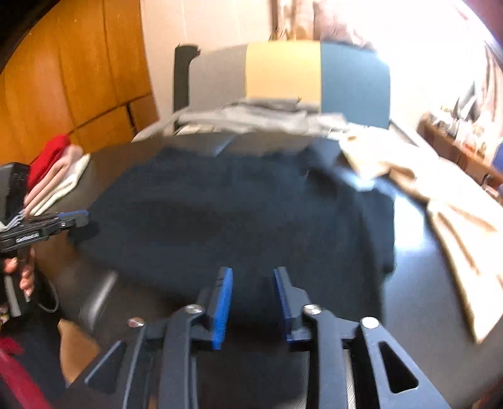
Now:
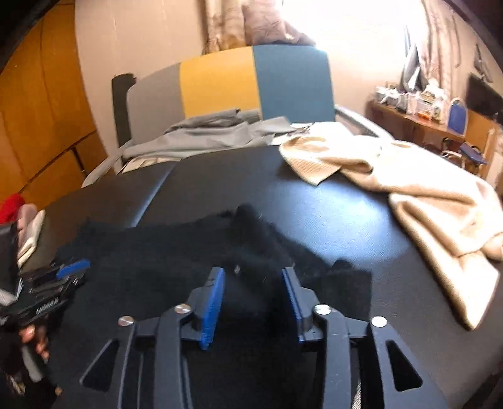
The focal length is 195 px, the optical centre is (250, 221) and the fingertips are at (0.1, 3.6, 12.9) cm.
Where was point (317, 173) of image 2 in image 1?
[369, 171]
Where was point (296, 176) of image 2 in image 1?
[350, 169]
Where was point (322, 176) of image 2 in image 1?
[373, 174]
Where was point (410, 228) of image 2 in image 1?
[439, 235]
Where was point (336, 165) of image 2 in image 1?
[386, 168]
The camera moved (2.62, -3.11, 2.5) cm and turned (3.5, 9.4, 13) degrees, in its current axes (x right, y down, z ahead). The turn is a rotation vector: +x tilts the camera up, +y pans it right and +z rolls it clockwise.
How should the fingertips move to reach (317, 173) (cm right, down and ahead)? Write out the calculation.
Match in image 1: (369, 171)
Lens distortion: too large to triangulate
Depth ~ 30.6 cm
Right of the camera ~ 11.2 cm
Down from the camera ~ -8.1 cm
From the fingertips = (right, down, depth) - fingertips = (11.2, -8.1, 30.6) - (0.1, 3.6, 12.9) = (11.1, -11.7, 17.7) cm
Is that point where the fingertips would close? no
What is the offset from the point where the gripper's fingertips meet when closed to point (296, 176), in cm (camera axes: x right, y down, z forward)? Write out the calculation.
Match in image 1: (350, 169)
Lens distortion: too large to triangulate
Depth ~ 32.2 cm
Right of the camera ~ 7.9 cm
Down from the camera ~ -7.8 cm
From the fingertips = (right, down, depth) - fingertips = (7.9, -7.8, 32.2) - (0.1, 3.6, 12.9) = (7.8, -11.4, 19.3) cm
Is that point where the fingertips would close? no
